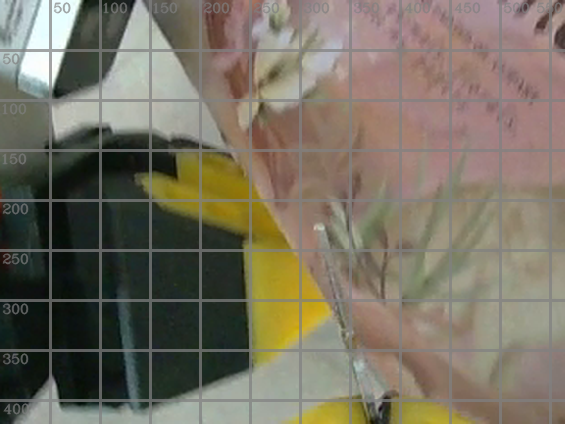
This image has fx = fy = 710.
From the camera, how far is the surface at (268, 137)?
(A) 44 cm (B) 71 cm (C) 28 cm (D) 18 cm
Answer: (D) 18 cm
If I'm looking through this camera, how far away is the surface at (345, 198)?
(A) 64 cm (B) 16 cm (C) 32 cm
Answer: (B) 16 cm
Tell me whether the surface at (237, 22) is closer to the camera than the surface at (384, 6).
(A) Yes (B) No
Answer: (B) No
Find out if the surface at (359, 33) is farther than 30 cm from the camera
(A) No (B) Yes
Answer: (A) No
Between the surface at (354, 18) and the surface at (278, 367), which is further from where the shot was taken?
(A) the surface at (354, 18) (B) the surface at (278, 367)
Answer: (B) the surface at (278, 367)
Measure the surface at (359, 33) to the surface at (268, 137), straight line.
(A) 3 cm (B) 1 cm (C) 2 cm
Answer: (A) 3 cm
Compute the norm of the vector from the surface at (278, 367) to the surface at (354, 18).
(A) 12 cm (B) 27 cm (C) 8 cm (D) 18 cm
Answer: (D) 18 cm
